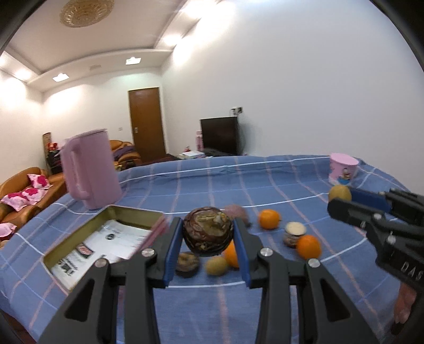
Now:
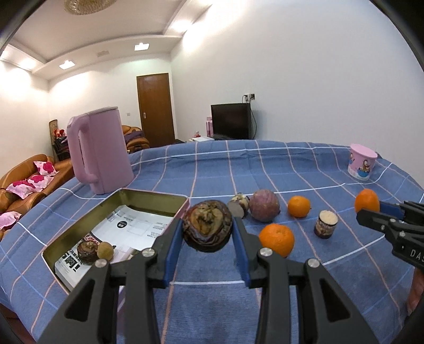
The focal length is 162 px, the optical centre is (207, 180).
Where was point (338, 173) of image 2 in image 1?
[318, 183]
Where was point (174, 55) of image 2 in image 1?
[164, 70]
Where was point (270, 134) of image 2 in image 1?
[258, 146]
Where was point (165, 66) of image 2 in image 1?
[155, 80]
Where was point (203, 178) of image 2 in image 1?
[184, 195]
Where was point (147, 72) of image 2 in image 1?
[138, 86]
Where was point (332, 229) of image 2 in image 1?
[299, 239]
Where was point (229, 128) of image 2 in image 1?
[218, 142]
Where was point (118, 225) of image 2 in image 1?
[107, 237]
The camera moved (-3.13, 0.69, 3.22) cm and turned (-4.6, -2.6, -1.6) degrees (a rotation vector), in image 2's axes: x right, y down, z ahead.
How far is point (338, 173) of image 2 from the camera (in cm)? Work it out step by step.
Same point in image 1: (318, 183)
Lens distortion: too large to triangulate
Estimated depth ≈ 35.6 cm
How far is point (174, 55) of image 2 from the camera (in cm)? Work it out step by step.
Same point in image 1: (164, 70)
Lens distortion: too large to triangulate
Estimated depth ≈ 320.7 cm
